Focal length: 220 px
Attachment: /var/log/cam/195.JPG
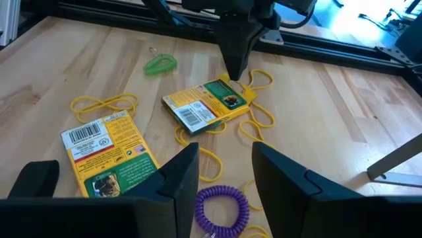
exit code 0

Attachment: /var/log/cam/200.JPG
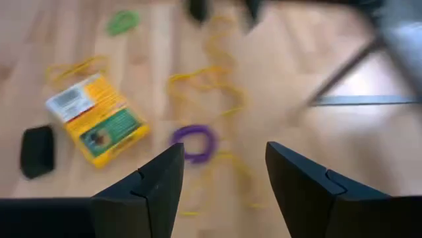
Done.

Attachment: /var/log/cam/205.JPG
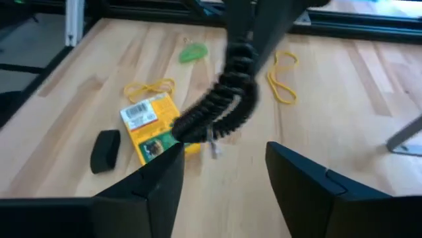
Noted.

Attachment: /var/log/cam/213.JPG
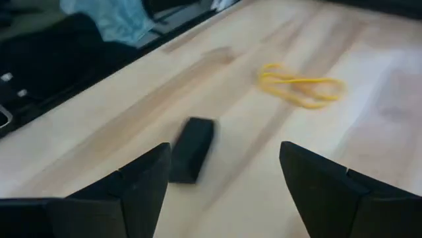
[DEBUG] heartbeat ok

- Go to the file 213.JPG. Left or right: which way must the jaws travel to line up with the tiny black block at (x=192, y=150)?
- left
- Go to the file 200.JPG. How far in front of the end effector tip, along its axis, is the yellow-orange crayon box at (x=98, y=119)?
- 13 centimeters
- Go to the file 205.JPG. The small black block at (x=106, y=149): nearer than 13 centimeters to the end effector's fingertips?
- no
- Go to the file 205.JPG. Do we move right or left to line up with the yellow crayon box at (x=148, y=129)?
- left
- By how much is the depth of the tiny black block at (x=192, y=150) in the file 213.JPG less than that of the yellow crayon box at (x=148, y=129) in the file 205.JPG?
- 13 centimeters
